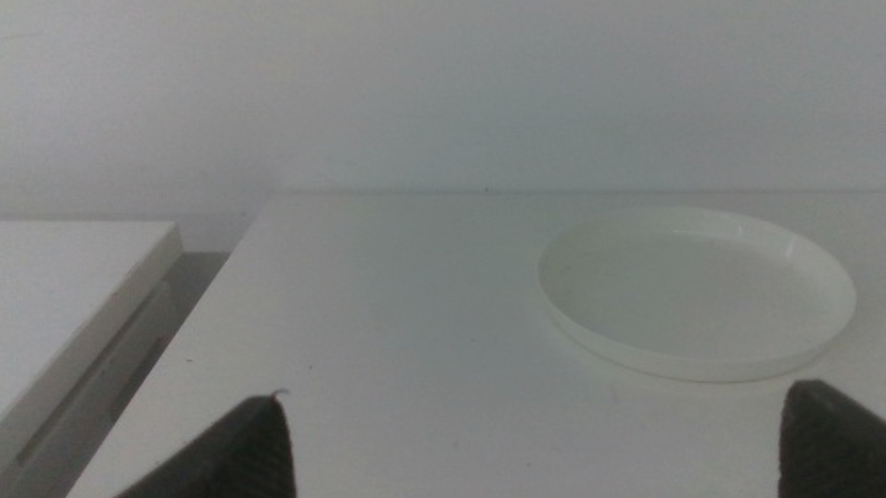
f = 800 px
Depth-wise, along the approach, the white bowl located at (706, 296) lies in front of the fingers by 13.2 inches.
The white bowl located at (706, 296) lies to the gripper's right.
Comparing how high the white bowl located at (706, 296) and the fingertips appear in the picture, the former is higher.
